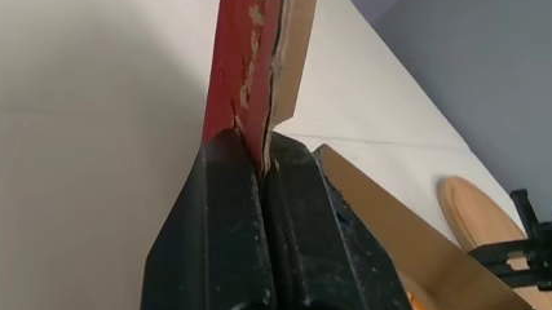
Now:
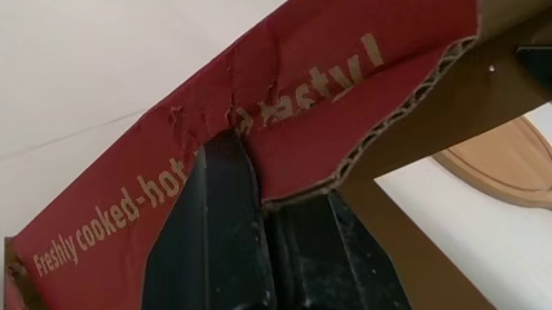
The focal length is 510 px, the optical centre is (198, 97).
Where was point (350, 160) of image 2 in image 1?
on the gripper
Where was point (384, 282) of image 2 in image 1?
on the gripper
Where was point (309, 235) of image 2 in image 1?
on the gripper
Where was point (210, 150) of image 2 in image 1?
on the gripper
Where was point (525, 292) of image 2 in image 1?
out of view
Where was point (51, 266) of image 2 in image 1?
hidden
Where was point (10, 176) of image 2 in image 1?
[164, 151]
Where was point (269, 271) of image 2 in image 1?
on the gripper
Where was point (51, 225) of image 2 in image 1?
hidden
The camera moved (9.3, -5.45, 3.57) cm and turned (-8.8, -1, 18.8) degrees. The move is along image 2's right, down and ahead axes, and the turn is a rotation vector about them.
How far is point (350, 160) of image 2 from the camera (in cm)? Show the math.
Same point in image 1: it moves with the camera, so can't triangulate
Depth ~ 6.8 cm
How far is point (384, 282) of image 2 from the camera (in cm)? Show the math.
Same point in image 1: it moves with the camera, so can't triangulate
Depth ~ 6.2 cm
